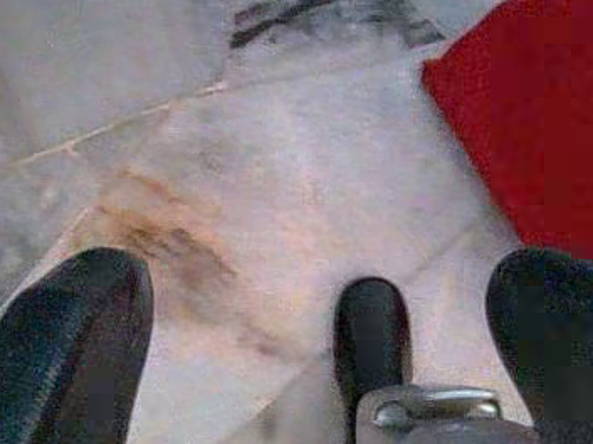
less depth (the surface at column 123, row 382 vs the surface at column 267, row 91): the surface at column 123, row 382
depth to the surface at column 509, row 32: 0.572 meters
camera-to-surface at column 99, row 269 distance: 0.088 meters
depth reading for the surface at column 224, row 21: 0.663 meters
Euclidean the surface at column 509, row 32–the surface at column 99, row 269: 0.551 meters
the surface at column 555, row 185 depth value: 0.576 meters
the surface at column 456, row 150 z-depth: 0.652 meters
